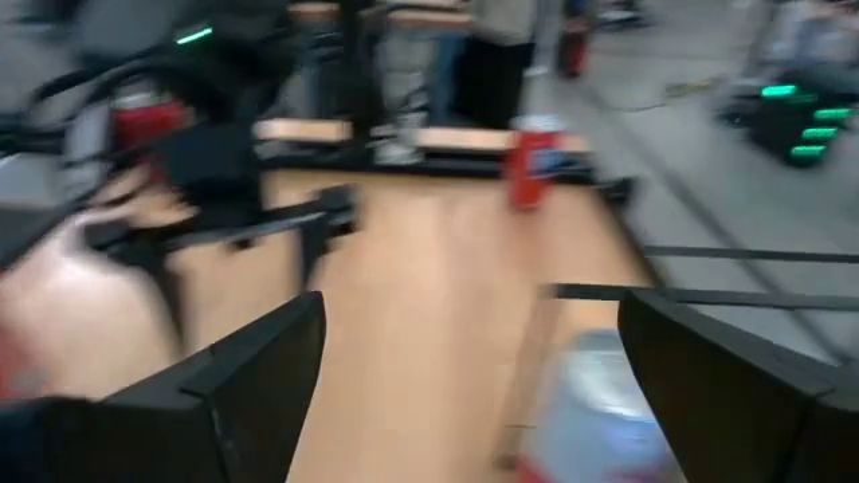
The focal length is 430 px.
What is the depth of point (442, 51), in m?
2.13
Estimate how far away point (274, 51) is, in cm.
29.8
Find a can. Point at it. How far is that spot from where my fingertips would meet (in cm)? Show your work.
Where the fingertips would meet: at (468, 315), depth ≈ 10.9 cm
Can: at (534, 154), depth ≈ 55.5 cm
Ahead = object depth − fingertip depth = 55.5 − 10.9 = 44.6 cm
Right of the fingertips ≈ 12.9 cm
Down from the fingertips ≈ -13.0 cm
Distance = √(ahead² + right² + down²) = √(44.6² + 12.9² + (-13.0)²) = 48.2 cm
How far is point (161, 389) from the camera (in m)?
0.06
